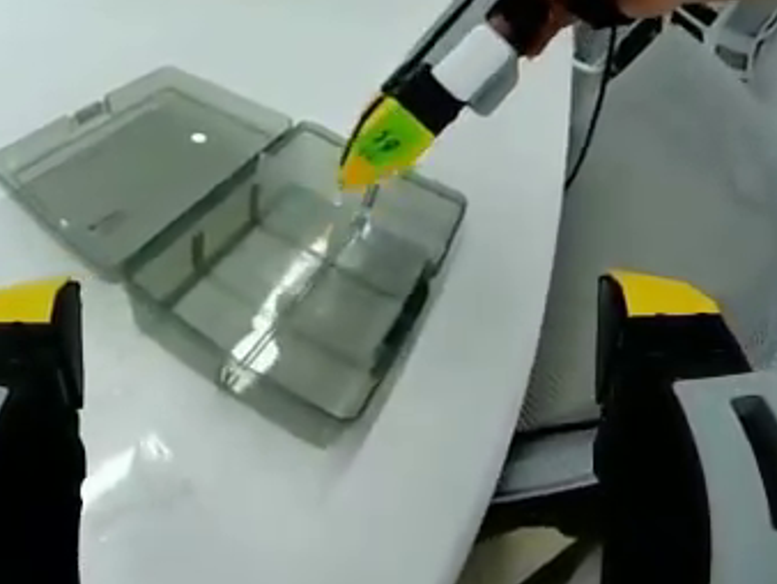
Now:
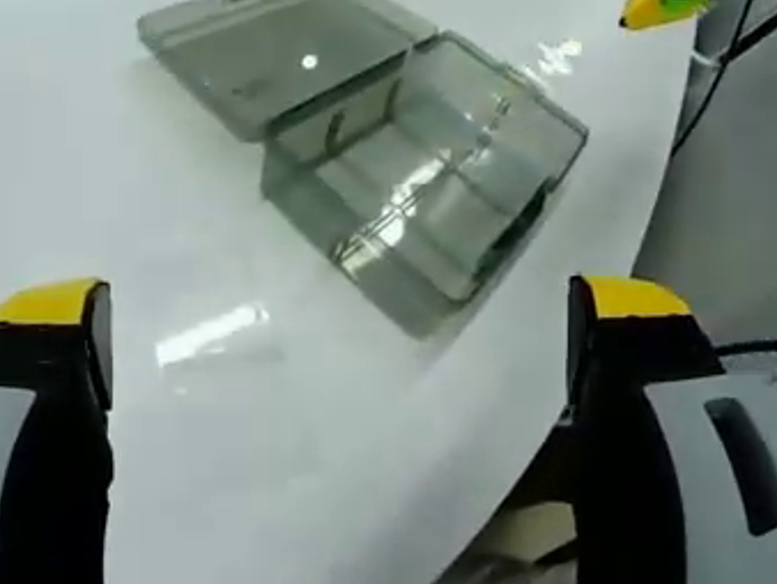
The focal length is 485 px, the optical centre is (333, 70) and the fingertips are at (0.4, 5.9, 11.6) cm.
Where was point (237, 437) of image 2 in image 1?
[165, 569]
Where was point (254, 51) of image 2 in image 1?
[108, 177]
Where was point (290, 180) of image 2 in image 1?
[158, 317]
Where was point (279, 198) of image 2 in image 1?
[154, 333]
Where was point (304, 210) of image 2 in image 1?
[179, 343]
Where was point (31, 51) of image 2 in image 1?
out of view
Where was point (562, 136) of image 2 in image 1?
[438, 209]
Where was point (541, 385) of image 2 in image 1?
[460, 472]
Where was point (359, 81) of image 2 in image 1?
[213, 198]
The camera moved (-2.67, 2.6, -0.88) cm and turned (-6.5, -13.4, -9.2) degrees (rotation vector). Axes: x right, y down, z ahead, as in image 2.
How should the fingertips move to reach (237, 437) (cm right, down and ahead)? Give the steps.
Match in image 1: (165, 569)
Lens distortion: too large to triangulate
Depth ≈ 14.4 cm
Right of the camera ≈ -3.7 cm
Down from the camera ≈ 14.1 cm
From the fingertips = (right, down, depth) - fingertips = (-3.7, 14.1, 14.4) - (0.4, 5.9, 11.6) = (-4.1, 8.2, 2.8) cm
Between the fingers? no
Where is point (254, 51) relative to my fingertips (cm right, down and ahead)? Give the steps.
Match in image 1: (108, 177)
Lens distortion: too large to triangulate
Depth ≈ 28.6 cm
Right of the camera = (x - centre x) · depth / focal length = (254 - 333) · 28.6 / 485 = -4.7 cm
Down from the camera = (y - centre y) · depth / focal length = (51 - 70) · 28.6 / 485 = -1.1 cm
From the fingertips = (right, down, depth) - fingertips = (-4.7, -1.1, 28.6) - (0.4, 5.9, 11.6) = (-5.1, -7.0, 17.0) cm
Between the fingers? no
